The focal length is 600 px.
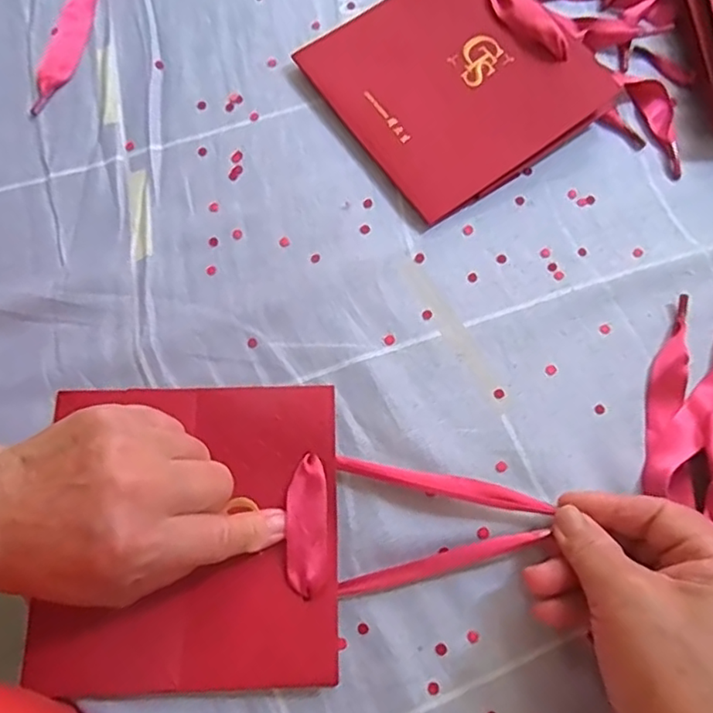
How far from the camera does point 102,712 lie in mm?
253

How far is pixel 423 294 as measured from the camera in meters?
0.332

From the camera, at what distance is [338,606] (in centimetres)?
27.2

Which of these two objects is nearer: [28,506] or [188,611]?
[28,506]

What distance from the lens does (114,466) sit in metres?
0.232

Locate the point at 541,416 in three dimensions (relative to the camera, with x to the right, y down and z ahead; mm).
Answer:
(96, 31, 310)

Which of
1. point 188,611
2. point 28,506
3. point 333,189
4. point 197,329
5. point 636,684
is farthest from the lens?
point 333,189

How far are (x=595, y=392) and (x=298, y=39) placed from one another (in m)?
0.282

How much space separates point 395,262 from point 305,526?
0.496ft

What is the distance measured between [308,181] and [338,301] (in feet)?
0.255

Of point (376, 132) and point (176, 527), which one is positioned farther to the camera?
point (376, 132)

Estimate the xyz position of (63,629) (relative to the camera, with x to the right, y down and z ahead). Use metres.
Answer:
(-0.129, 0.121, 0.261)

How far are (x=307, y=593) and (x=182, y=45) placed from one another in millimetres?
334

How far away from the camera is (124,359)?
0.310 metres

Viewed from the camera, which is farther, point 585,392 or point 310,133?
point 310,133

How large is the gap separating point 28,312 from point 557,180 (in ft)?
1.002

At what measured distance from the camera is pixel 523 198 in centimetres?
35.8

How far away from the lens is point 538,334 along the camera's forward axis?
0.327 meters

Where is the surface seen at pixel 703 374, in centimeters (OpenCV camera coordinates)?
(18.7, 1.0, 32.3)

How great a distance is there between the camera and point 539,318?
329 mm

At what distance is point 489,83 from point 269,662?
336mm

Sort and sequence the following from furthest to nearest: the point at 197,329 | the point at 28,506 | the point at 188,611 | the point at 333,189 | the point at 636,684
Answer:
the point at 333,189 > the point at 197,329 > the point at 188,611 > the point at 28,506 > the point at 636,684

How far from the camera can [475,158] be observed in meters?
0.354
